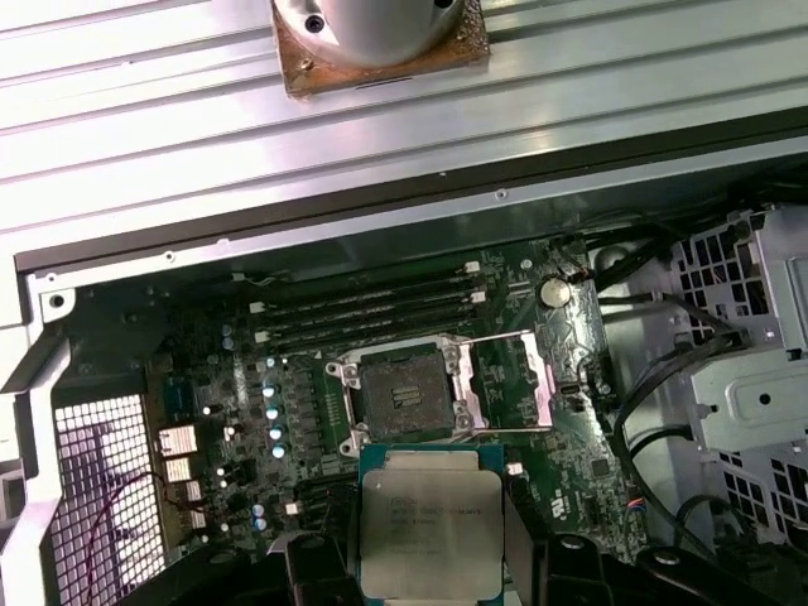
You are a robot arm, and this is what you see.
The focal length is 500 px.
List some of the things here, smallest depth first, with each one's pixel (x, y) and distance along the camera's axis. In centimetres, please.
- black cable: [688, 506]; 32.6 cm
- black cable: [701, 314]; 33.0 cm
- silver round metal heatsink: [351, 33]; 33.9 cm
- metal CPU socket: [413, 394]; 34.3 cm
- black RAM slot: [450, 322]; 34.6 cm
- green computer motherboard: [282, 380]; 34.7 cm
- black RAM slot: [431, 283]; 34.8 cm
- black cable: [683, 431]; 34.8 cm
- black RAM slot: [369, 314]; 34.8 cm
- black RAM slot: [344, 327]; 34.8 cm
- black RAM slot: [328, 308]; 34.9 cm
- black cable: [623, 269]; 35.8 cm

